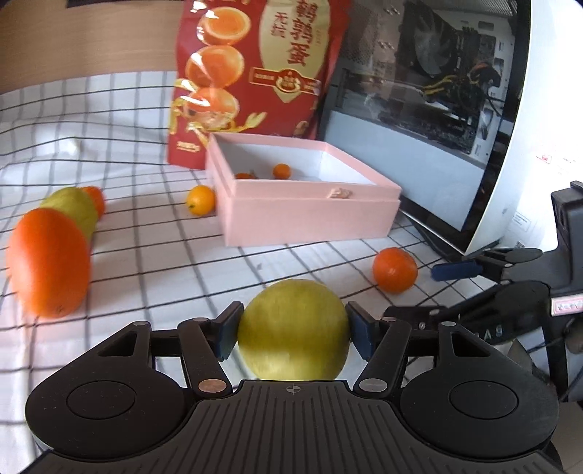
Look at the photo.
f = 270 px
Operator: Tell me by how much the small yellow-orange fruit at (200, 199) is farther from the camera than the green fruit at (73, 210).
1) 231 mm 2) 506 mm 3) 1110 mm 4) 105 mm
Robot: 4)
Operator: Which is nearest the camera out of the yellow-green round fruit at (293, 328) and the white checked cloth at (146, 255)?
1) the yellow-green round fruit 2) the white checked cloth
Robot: 1)
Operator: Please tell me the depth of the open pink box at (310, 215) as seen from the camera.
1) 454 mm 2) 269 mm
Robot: 2)
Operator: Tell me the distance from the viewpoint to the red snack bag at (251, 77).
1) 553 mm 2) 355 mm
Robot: 2)
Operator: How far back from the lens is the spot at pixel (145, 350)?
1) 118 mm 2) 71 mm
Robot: 2)
